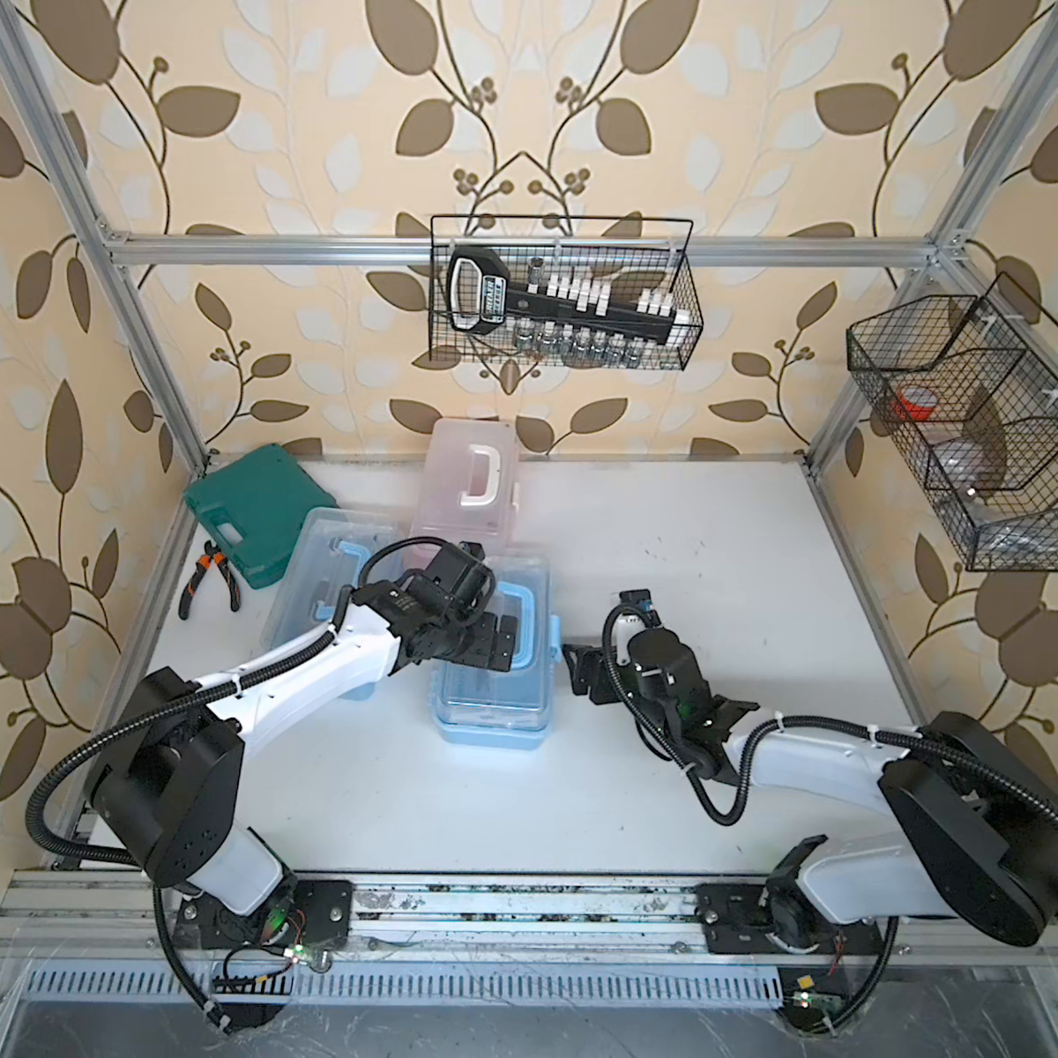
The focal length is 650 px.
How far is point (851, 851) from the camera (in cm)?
60.0
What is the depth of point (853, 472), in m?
1.18
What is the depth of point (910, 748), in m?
0.49
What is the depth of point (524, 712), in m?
0.81
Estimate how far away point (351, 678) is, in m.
0.56
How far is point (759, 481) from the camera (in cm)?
119.0
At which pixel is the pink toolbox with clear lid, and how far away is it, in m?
(469, 485), 1.023 m
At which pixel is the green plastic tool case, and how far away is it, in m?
(266, 496), 1.112 m
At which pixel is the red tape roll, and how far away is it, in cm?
(914, 402), 82.0 cm
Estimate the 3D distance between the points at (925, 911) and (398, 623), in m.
0.49
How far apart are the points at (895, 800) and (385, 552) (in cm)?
56.0
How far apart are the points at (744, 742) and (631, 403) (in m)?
0.70
